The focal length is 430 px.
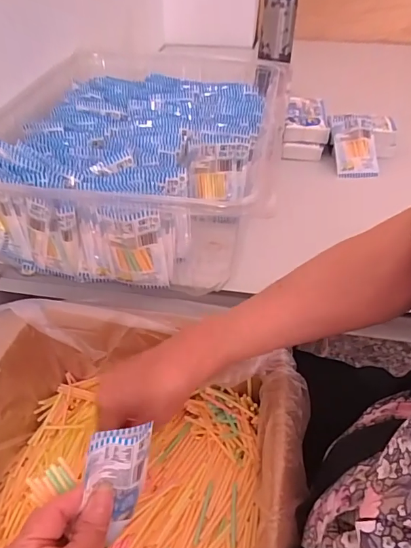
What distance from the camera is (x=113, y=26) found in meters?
1.27

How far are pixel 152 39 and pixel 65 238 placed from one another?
110.6 cm

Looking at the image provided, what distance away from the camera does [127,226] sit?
428 millimetres

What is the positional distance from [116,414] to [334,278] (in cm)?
21.4

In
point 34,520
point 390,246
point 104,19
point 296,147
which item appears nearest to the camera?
point 34,520

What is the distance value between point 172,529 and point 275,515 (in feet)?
0.47

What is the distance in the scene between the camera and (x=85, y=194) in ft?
1.30

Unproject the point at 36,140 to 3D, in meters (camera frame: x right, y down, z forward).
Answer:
(-0.208, -0.159, 0.552)

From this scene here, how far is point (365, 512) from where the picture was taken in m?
0.22

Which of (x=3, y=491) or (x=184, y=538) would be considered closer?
(x=184, y=538)

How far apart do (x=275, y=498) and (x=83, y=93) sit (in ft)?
1.97

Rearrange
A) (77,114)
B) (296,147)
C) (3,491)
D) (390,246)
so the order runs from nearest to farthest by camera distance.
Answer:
(390,246), (3,491), (77,114), (296,147)

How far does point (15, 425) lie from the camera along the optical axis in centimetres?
42.3

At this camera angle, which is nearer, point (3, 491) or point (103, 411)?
point (103, 411)

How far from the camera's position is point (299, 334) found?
35.2 cm

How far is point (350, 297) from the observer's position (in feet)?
1.12

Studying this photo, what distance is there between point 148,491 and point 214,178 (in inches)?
15.84

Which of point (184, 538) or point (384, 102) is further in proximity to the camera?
point (384, 102)

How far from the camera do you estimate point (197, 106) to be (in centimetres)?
67.0

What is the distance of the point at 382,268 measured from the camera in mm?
335

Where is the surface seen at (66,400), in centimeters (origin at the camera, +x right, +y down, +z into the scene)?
(-16.7, 15.3, 49.2)

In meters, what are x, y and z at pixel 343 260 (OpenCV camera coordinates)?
(0.110, -0.009, 0.347)

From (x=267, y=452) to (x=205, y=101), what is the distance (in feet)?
1.74
